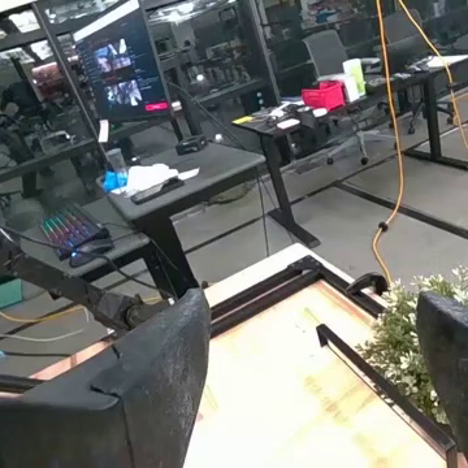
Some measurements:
Find the gripper-frame vertical offset from the pointing axis to the bushy plant at (390, 351).
[A] up: 0.218 meters [B] down: 0.218 meters
=> [B] down: 0.218 meters
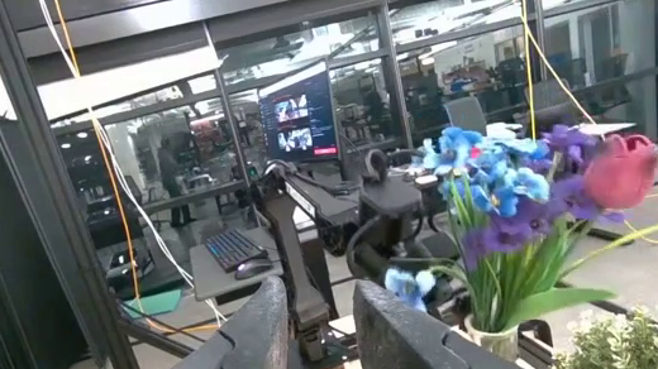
Find the gripper-frame vertical offset from the pointing axis to the vase.
[A] down: 0.180 meters [B] up: 0.180 meters
=> [A] down: 0.180 meters
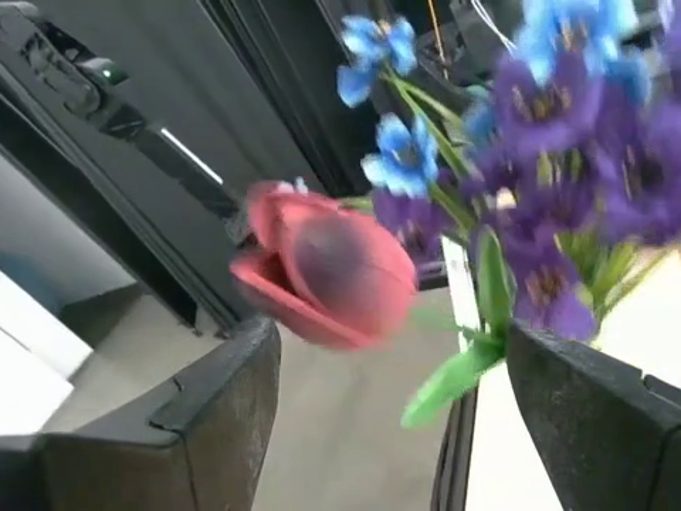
Find the gripper-frame vertical offset from the pointing axis to the long leaf at (451, 382).
[A] down: 0.053 meters [B] up: 0.053 meters
=> [A] down: 0.053 meters
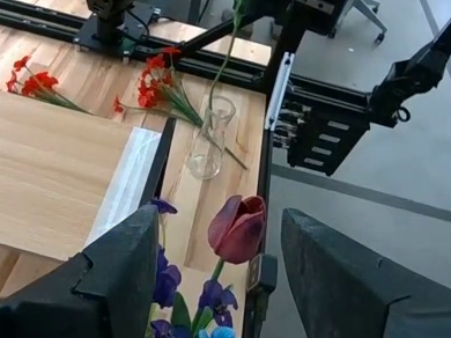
Find the gripper-frame vertical offset from the pointing axis to the flower at (217, 298).
[A] up: 0.113 meters [B] down: 0.113 meters
=> [B] down: 0.113 meters
